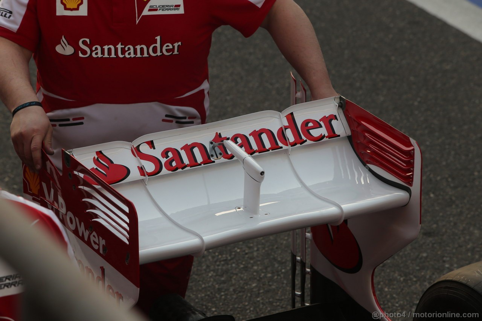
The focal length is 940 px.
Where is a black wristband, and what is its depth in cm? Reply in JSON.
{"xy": [25, 106], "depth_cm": 225.8}
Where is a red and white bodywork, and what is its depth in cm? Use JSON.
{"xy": [247, 192], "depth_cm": 216.3}
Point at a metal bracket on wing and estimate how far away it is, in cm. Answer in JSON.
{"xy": [249, 175], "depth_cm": 213.3}
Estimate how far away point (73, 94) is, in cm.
251.6
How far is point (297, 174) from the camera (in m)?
2.331
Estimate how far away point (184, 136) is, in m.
2.278
